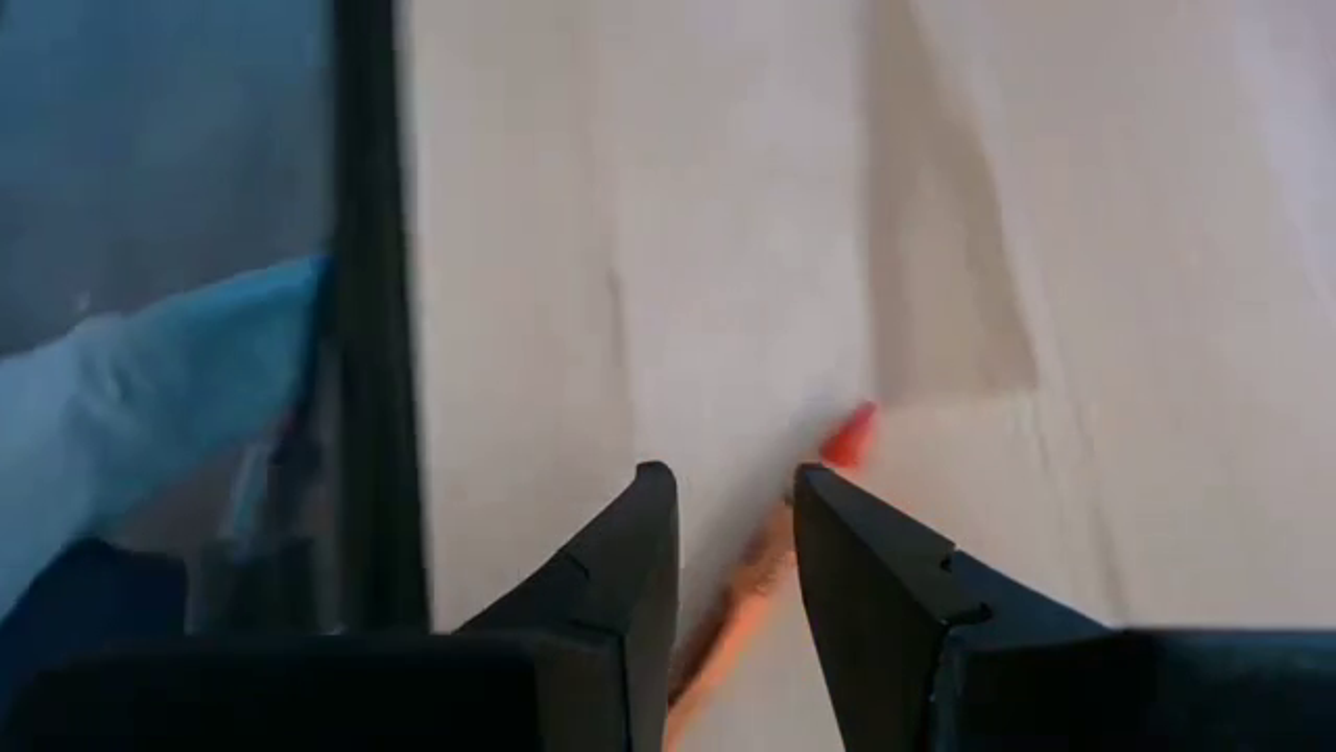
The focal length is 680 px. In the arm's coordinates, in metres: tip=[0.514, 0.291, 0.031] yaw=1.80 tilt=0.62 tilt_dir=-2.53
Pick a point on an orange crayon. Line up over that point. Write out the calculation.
Orange crayon: pixel (777, 548)
Spot straight below the gripper: (769, 495)
Error right in the image ≈ 0.002 m
Error up in the image ≈ -0.010 m
Image right, in the arm's axes = (cos(yaw), sin(yaw)) = (cos(1.80), sin(1.80)) = (-0.227, 0.974)
Image up, in the arm's axes = (-sin(yaw), cos(yaw)) = (-0.974, -0.227)
Move = error right * image right + error up * image up = 0.002 * (-0.227, 0.974) + (-0.010) * (-0.974, -0.227) = (0.009, 0.004) m
Goal = tip + move = (0.514, 0.291) + (0.009, 0.004) = (0.523, 0.295) m
Length of the move = sqrt(0.009^2 + 0.004^2) = 0.010 m
Already lined up (within 0.02 m)? 0.010 < 0.02, so yes
